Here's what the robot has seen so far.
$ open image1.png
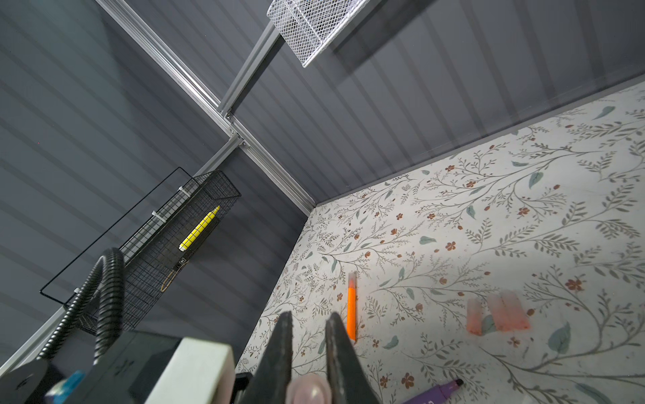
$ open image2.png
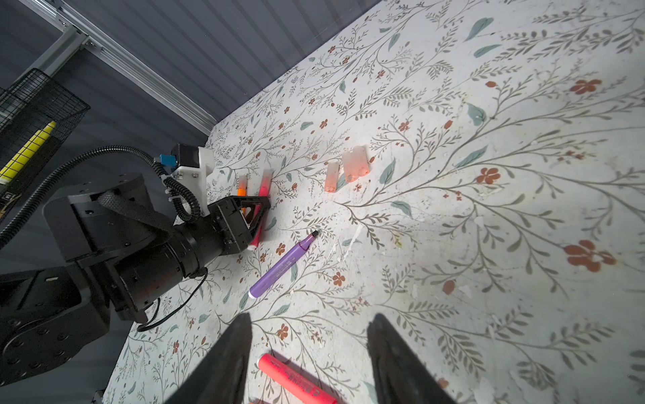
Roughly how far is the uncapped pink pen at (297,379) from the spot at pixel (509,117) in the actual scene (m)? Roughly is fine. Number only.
0.29
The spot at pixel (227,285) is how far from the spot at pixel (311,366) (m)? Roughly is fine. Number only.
0.19
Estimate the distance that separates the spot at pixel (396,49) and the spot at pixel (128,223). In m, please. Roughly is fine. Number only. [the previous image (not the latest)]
0.72
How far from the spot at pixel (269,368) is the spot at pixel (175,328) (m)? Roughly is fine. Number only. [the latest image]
0.26
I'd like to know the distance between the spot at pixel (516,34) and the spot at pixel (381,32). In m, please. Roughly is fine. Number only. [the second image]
0.20
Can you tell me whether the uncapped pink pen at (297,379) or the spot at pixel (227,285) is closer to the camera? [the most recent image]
uncapped pink pen at (297,379)
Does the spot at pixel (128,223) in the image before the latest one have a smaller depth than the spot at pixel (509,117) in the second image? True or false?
False.
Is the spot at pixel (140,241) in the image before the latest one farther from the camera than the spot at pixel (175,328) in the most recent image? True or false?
True.
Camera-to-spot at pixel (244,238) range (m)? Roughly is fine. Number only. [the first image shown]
0.74
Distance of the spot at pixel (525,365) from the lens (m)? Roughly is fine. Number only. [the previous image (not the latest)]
0.23
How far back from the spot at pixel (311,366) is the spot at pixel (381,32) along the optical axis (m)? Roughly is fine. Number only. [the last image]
0.16
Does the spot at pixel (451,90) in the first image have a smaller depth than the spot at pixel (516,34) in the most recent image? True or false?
False.
